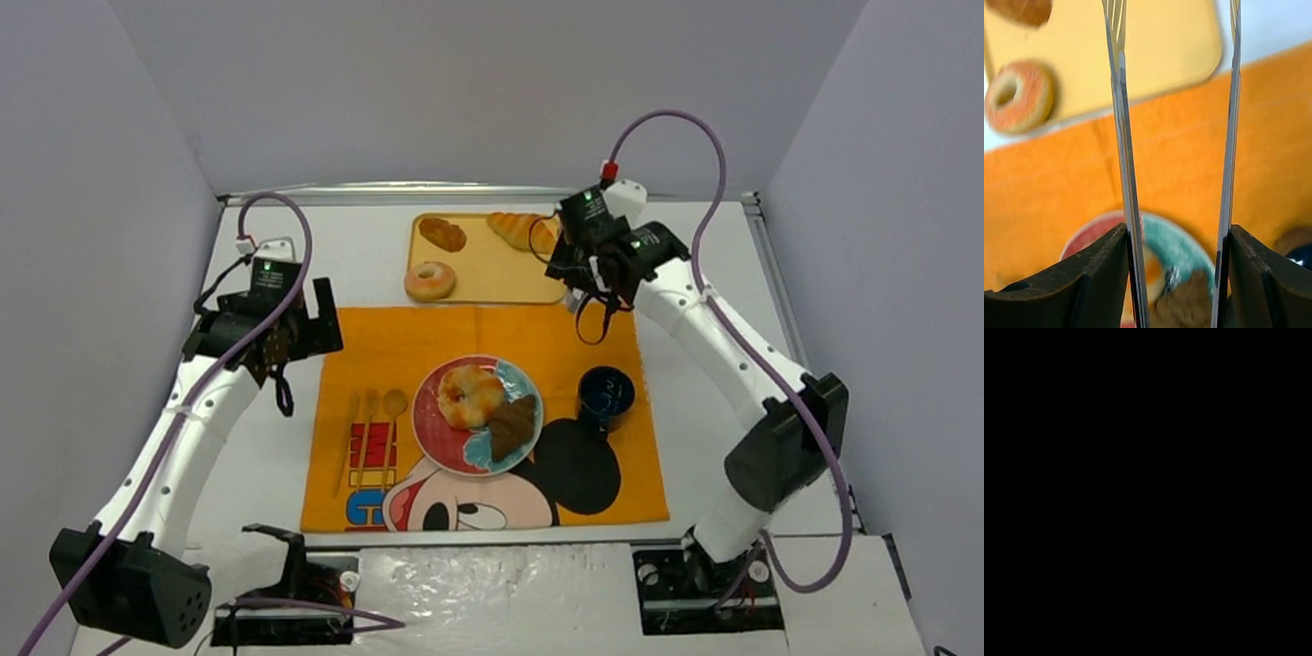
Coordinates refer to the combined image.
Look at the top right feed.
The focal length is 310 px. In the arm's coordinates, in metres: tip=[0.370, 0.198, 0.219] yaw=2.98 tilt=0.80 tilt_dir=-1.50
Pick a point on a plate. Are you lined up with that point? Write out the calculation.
Plate: pixel (1192, 246)
Going straight down, the gripper lands at: (1223, 189)
Offset right in the picture ≈ -0.033 m
Offset up in the picture ≈ -0.063 m
Picture right, in the arm's axes = (cos(yaw), sin(yaw)) = (cos(2.98), sin(2.98)) = (-0.987, 0.161)
Picture up, in the arm's axes = (-sin(yaw), cos(yaw)) = (-0.161, -0.987)
Move = offset right × picture right + offset up × picture up = -0.033 × (-0.987, 0.161) + (-0.063) × (-0.161, -0.987) = (0.043, 0.057) m
New position = tip + move = (0.370, 0.198) + (0.043, 0.057) = (0.413, 0.255) m
Distance to move = √(0.043² + 0.057²) = 0.071 m
Lined up (within 0.02 m)? 0.071 ≥ 0.02, so no
